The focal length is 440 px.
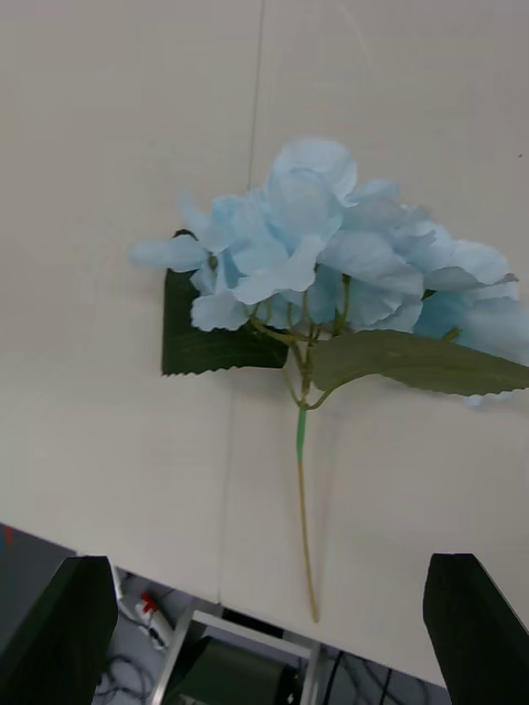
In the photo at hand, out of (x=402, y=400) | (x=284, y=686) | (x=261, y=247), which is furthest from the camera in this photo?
(x=284, y=686)

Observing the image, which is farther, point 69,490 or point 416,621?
point 69,490

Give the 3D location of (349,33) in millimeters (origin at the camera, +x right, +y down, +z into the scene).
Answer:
(42, -147, 196)

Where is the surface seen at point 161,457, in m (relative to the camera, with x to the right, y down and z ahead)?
(-0.068, 0.073, 0.303)

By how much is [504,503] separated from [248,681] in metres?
0.42

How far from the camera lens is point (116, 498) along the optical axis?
1.079ft

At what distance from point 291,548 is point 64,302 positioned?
225mm

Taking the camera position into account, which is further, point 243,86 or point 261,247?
point 243,86

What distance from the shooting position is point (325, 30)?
0.20 m

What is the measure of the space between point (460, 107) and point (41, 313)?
10.95 inches

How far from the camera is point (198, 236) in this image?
17.3 cm

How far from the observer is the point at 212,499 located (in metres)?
0.30

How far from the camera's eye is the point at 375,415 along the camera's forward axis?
0.24 m

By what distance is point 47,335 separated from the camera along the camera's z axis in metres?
0.30

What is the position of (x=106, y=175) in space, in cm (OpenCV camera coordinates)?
(-9.1, -10.6, 25.6)

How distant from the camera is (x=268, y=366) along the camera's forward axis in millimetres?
219

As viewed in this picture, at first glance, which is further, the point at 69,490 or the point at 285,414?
the point at 69,490

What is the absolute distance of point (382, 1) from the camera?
0.620 feet

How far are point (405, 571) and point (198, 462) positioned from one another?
0.482ft

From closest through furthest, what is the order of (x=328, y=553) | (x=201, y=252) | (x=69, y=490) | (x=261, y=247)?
(x=261, y=247) → (x=201, y=252) → (x=328, y=553) → (x=69, y=490)

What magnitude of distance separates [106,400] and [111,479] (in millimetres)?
65

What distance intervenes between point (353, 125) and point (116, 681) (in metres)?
1.83

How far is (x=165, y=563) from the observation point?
332 mm
